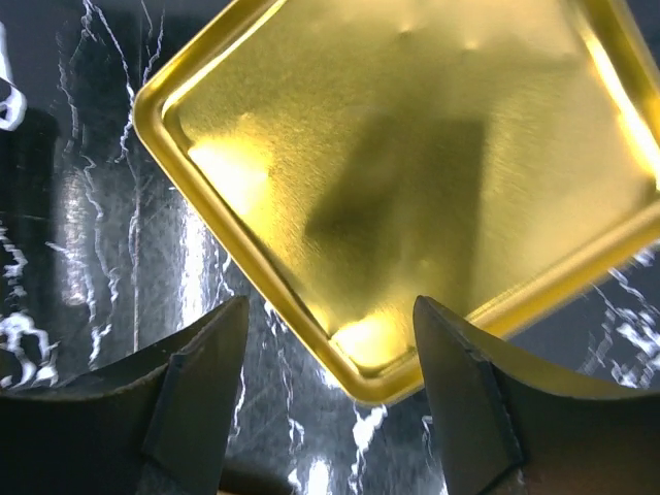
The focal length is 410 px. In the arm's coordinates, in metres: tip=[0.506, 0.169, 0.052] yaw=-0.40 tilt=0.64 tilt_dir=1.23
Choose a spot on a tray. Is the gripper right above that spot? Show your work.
Tray: pixel (378, 154)
Spot straight below the gripper: (334, 272)
Offset right in the picture ≈ 0.020 m
Offset up in the picture ≈ 0.054 m
Picture right, in the arm's axes = (cos(yaw), sin(yaw)) = (cos(-0.40), sin(-0.40)) = (0.921, -0.389)
Picture up, in the arm's axes = (-sin(yaw), cos(yaw)) = (0.389, 0.921)
Move = offset right · picture right + offset up · picture up = 0.020 · (0.921, -0.389) + 0.054 · (0.389, 0.921) = (0.039, 0.042) m
New position = tip + move = (0.506, 0.169) + (0.039, 0.042) = (0.545, 0.211) m
Length of the move = √(0.039² + 0.042²) = 0.057 m
Lined up (within 0.02 m)? 0.057 ≥ 0.02, so no
